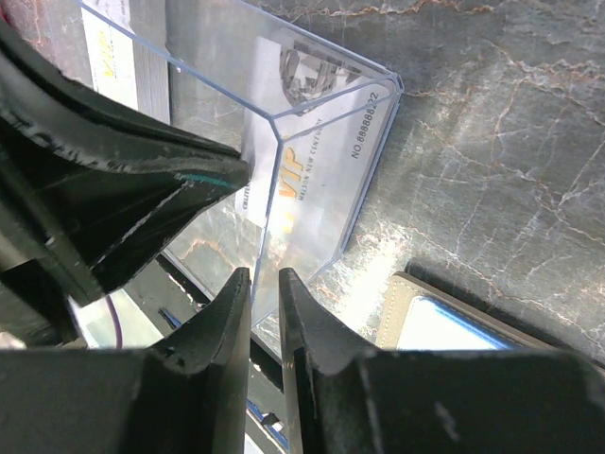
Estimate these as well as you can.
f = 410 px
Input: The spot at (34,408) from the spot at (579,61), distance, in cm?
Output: 13.2 centimetres
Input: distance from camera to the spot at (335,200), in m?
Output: 0.183 metres
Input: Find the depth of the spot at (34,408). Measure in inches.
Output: 1.2 inches
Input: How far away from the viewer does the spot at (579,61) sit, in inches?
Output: 4.3 inches
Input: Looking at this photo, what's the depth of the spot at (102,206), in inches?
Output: 5.2 inches
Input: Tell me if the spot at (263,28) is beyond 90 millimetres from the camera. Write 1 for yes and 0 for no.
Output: 1
